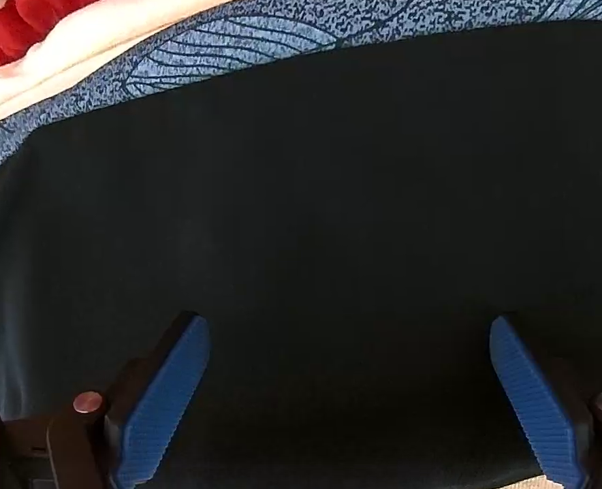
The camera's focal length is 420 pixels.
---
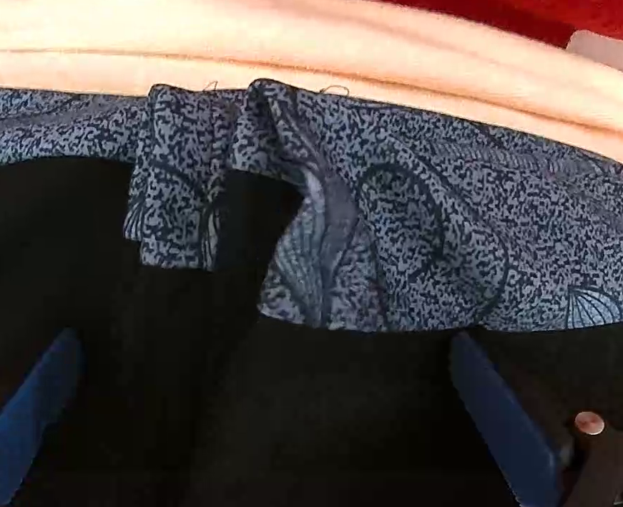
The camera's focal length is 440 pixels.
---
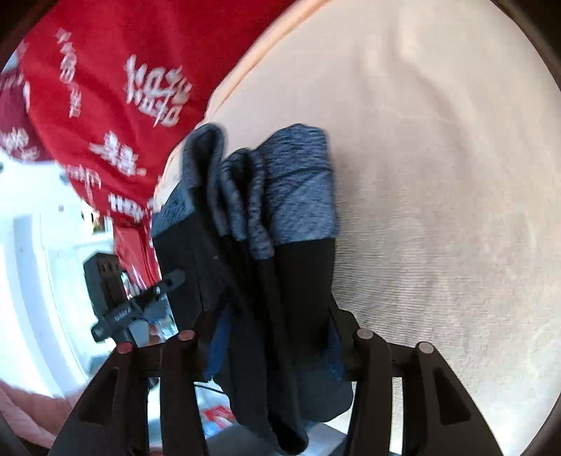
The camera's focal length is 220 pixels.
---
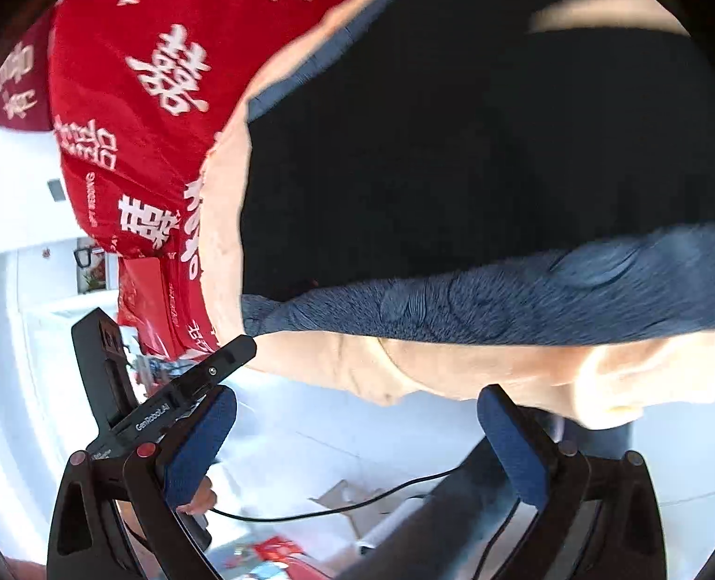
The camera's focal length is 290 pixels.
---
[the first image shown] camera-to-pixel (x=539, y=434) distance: 71mm
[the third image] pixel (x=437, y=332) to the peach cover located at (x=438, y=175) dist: 101mm
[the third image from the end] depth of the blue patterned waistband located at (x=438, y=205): 107mm
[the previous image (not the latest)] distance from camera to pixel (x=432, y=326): 111mm
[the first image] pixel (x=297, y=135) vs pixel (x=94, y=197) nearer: pixel (x=297, y=135)
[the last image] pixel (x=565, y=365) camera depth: 144mm
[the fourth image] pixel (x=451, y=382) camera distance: 227mm
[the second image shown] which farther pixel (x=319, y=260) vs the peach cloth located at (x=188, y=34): the peach cloth located at (x=188, y=34)
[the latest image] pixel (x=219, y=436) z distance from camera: 93mm
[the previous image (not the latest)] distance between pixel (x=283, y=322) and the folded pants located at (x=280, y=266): 25mm
